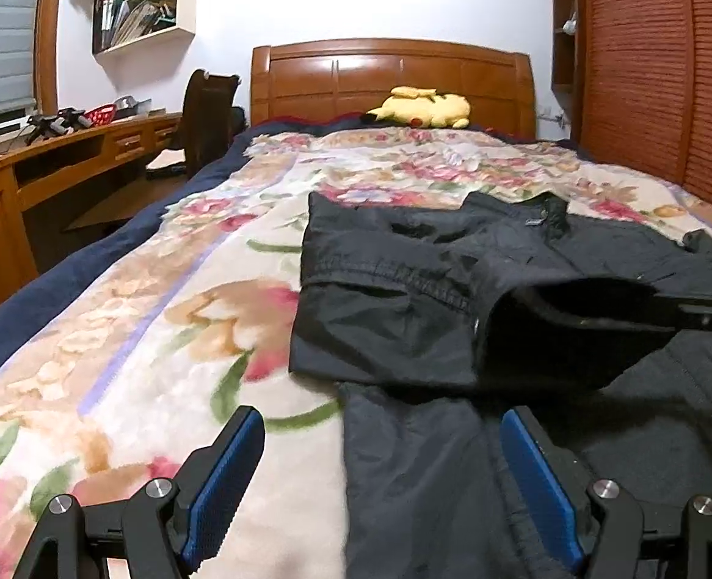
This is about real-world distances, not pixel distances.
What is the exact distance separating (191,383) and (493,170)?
0.914 meters

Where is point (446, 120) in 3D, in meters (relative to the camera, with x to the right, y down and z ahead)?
(0.364, -0.712, 1.448)

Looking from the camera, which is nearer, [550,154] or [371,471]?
[371,471]

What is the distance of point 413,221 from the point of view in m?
0.432

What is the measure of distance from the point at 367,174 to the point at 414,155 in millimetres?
336

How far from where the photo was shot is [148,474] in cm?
16.1

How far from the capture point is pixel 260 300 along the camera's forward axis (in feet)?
1.092

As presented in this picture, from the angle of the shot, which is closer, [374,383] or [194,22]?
[374,383]

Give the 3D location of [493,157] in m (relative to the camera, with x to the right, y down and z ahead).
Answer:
(0.434, -0.434, 1.119)

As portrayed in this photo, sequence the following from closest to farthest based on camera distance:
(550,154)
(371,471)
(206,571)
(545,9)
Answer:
(206,571) → (371,471) → (550,154) → (545,9)

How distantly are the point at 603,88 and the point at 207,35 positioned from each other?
6.022ft

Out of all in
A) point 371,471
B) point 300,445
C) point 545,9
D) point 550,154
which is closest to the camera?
point 371,471

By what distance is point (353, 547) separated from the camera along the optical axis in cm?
12.3

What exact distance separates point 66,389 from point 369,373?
235mm

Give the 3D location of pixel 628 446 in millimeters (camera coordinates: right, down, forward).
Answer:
(147, 83, 153)

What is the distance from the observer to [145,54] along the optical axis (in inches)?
58.45

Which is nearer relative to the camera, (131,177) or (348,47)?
(131,177)

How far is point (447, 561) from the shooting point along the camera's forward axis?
11.4cm

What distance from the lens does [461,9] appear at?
57.49 inches

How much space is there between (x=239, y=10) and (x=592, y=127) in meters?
1.730

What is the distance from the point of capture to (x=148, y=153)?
1390 millimetres

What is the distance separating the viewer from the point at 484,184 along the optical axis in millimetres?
759

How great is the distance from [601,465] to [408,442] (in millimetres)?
103
